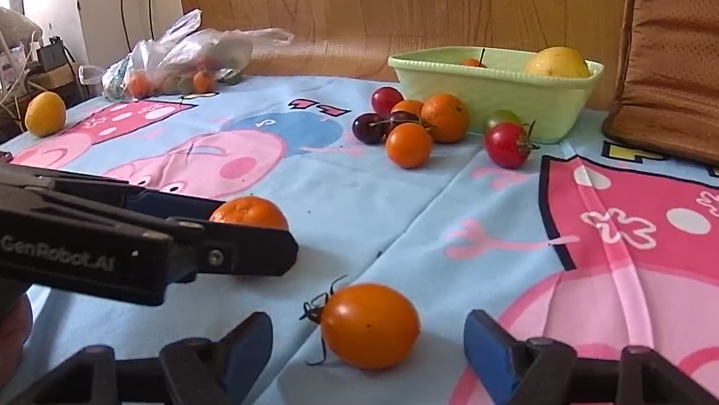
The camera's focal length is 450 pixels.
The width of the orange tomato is 31 millimetres.
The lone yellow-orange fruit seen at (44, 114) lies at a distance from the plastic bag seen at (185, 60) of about 215 millimetres.
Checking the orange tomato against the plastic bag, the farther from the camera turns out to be the plastic bag.
